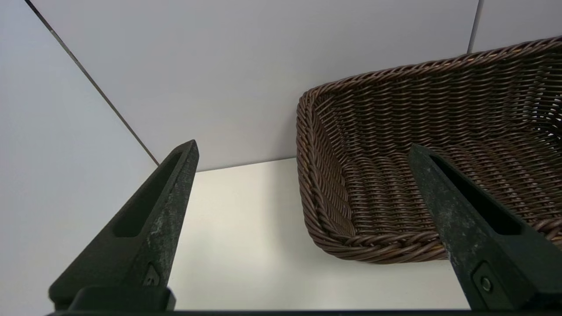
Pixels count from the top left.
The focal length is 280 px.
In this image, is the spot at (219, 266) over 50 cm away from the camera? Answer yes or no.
no
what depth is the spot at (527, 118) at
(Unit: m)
roughly 0.315 m
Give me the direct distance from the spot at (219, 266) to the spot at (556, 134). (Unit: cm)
roughly 39.3 cm
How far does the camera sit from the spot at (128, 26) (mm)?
roughly 285 mm
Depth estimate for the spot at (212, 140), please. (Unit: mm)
roughly 391 mm
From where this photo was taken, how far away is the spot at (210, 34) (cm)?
roughly 28.7 cm
